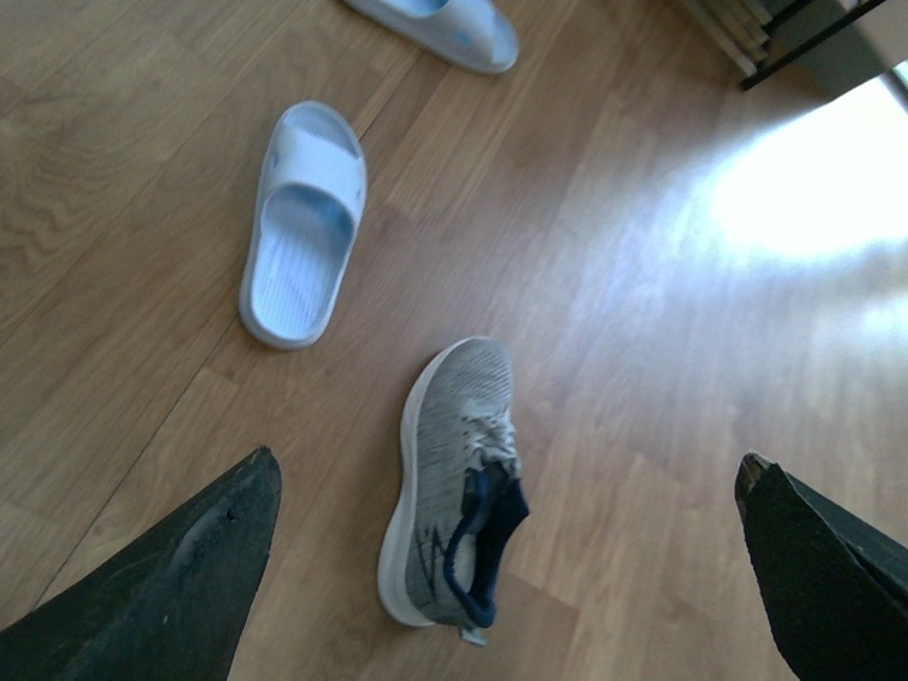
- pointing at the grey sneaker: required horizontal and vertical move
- 0.1 in left and 10.3 in down
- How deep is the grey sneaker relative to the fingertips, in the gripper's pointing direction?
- 9.8 in
